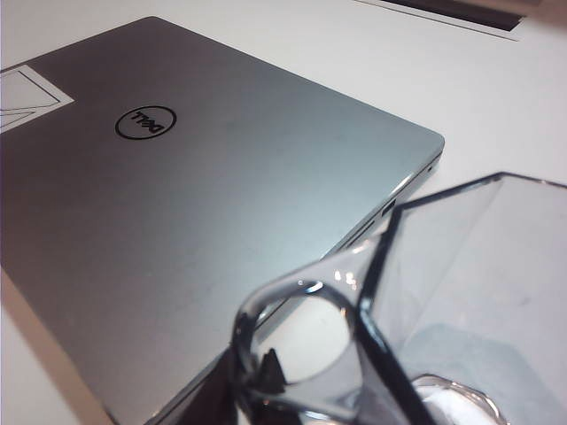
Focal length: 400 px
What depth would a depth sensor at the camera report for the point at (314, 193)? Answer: 21.0 centimetres
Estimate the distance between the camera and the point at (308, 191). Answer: 21.1 centimetres
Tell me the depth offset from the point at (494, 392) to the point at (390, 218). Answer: 7.2 centimetres
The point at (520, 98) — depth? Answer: 29.5 centimetres
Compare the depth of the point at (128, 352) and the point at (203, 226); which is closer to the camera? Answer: the point at (128, 352)
